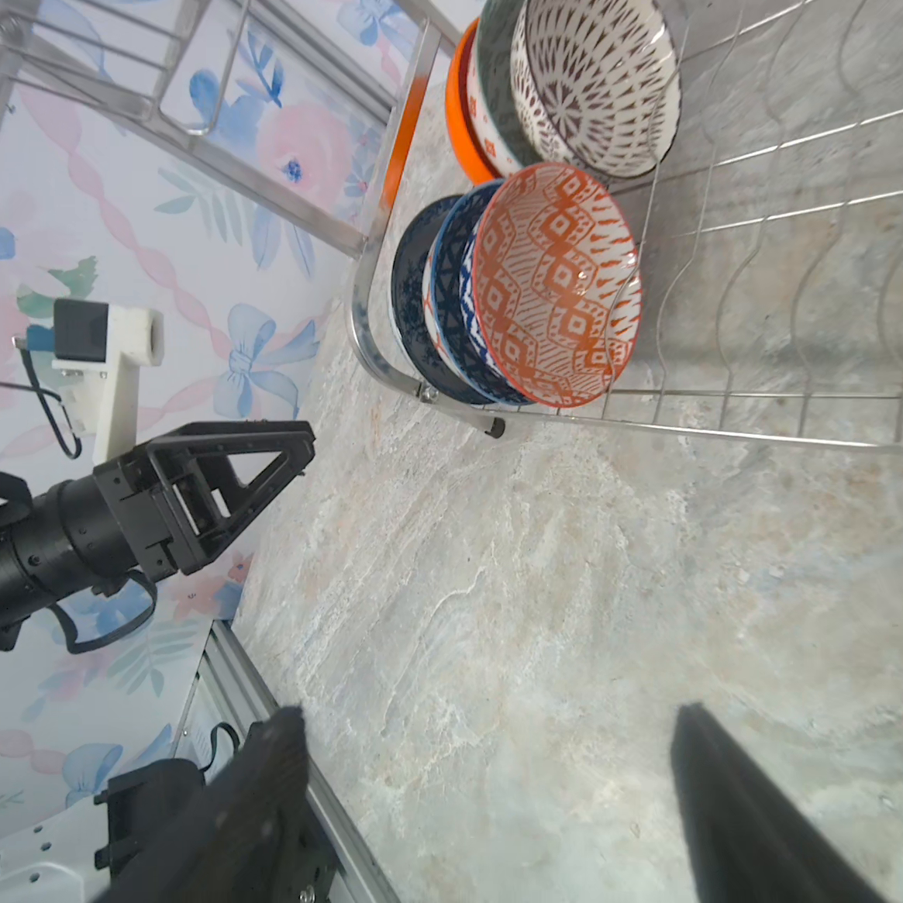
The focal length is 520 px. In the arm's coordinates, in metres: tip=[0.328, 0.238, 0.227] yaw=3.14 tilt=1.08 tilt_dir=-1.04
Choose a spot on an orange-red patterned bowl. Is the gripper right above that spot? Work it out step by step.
Orange-red patterned bowl: pixel (553, 287)
Spot straight below the gripper: (811, 693)
Gap right in the image ≈ -0.062 m
Gap up in the image ≈ 0.193 m
Image right, in the arm's axes = (cos(yaw), sin(yaw)) = (cos(3.14), sin(3.14)) = (-1.000, 0.002)
Image up, in the arm's axes = (-sin(yaw), cos(yaw)) = (-0.002, -1.000)
Move = gap right × image right + gap up × image up = -0.062 × (-1.000, 0.002) + 0.193 × (-0.002, -1.000) = (0.062, -0.193) m
Target = tip + move = (0.328, 0.238) + (0.062, -0.193) = (0.390, 0.045) m
Distance to move = √(0.062² + (-0.193)²) = 0.203 m
Lined up (within 0.02 m)? 0.203 ≥ 0.02, so no
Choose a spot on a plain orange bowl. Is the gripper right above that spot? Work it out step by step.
Plain orange bowl: pixel (470, 149)
Spot straight below the gripper: (811, 693)
Gap right in the image ≈ -0.087 m
Gap up in the image ≈ 0.280 m
Image right, in the arm's axes = (cos(yaw), sin(yaw)) = (cos(3.14), sin(3.14)) = (-1.000, 0.002)
Image up, in the arm's axes = (-sin(yaw), cos(yaw)) = (-0.002, -1.000)
Move = gap right × image right + gap up × image up = -0.087 × (-1.000, 0.002) + 0.280 × (-0.002, -1.000) = (0.086, -0.280) m
Target = tip + move = (0.328, 0.238) + (0.086, -0.280) = (0.414, -0.042) m
Distance to move = √(0.086² + (-0.280)²) = 0.293 m
Lined up (within 0.02 m)? 0.293 ≥ 0.02, so no
